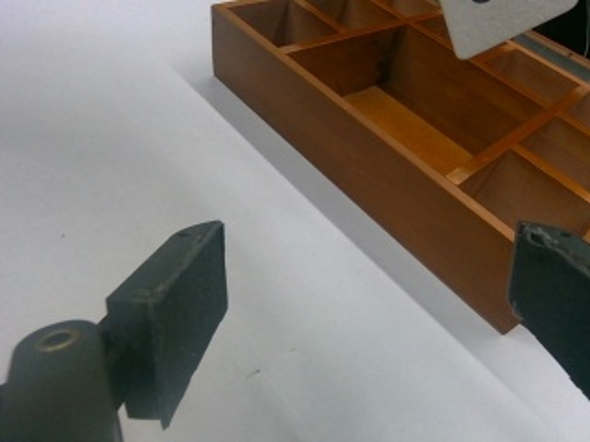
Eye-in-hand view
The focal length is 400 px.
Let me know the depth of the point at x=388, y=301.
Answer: Roughly 195 mm
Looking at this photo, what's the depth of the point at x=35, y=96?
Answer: Roughly 259 mm
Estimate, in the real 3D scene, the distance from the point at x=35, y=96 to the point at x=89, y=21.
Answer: Roughly 103 mm
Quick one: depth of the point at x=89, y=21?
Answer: Roughly 325 mm
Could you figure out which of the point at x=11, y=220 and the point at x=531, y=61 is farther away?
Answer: The point at x=531, y=61
